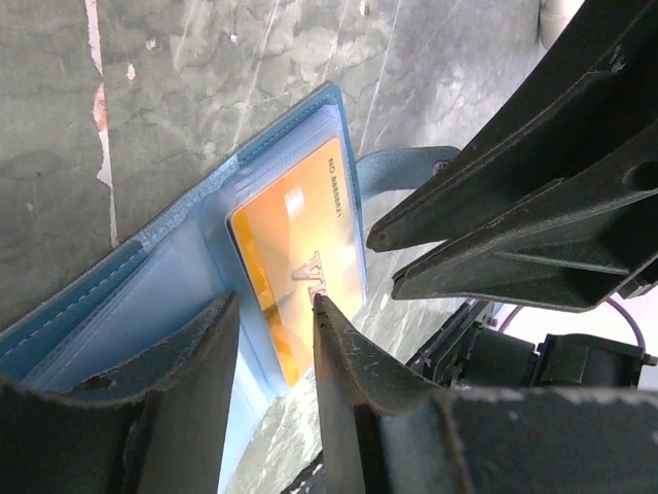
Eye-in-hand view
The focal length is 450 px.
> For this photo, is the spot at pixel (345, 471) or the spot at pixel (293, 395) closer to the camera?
The spot at pixel (345, 471)
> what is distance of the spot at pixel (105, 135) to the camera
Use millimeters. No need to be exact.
101 mm
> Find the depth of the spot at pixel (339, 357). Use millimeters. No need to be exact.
90 mm
